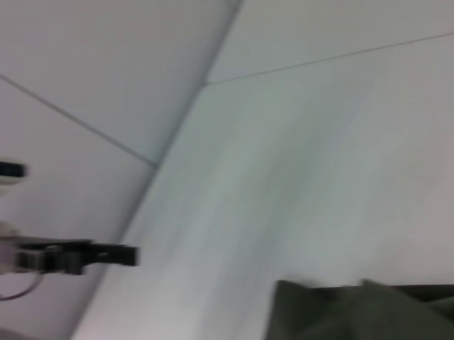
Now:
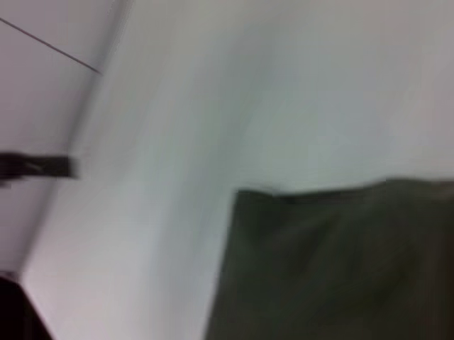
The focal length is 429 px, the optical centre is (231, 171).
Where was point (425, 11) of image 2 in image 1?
[431, 124]
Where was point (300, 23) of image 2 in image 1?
[321, 126]
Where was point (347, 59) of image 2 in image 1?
[362, 161]
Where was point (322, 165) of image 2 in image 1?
[339, 258]
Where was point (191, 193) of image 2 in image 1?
[215, 277]
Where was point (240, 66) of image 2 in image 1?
[266, 161]
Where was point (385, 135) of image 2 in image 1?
[397, 234]
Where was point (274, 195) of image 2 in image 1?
[294, 284]
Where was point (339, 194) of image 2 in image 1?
[355, 287]
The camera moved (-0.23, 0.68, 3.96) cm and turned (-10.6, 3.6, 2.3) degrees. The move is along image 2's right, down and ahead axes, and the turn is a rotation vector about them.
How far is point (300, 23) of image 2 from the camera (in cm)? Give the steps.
In image 1: (321, 126)
Lens distortion: small
Without the rotation = (321, 126) rotated by (10.6, -3.6, -2.3) degrees = (292, 41)
Parallax in y = 41 - 23 = 18 px
Pixels from centre = 41 - 171 = -130 px
Depth = (focal length × move down - pixels from centre × move ahead) / parallax = (429 × 0.68 - (-130) × 3.96) / 18 = (291.72 - (-514.8)) / 18 = 806.52 / 18 = 44.8 cm
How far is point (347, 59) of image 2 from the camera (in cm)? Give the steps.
In image 1: (362, 161)
Lens distortion: small
Without the rotation = (362, 161) rotated by (10.6, -3.6, -2.3) degrees = (333, 76)
Parallax in y = 76 - 59 = 17 px
Pixels from centre = 76 - 171 = -95 px
Depth = (focal length × move down - pixels from centre × move ahead) / parallax = (429 × 0.68 - (-95) × 3.96) / 17 = (291.72 - (-376.2)) / 17 = 667.92 / 17 = 39.3 cm
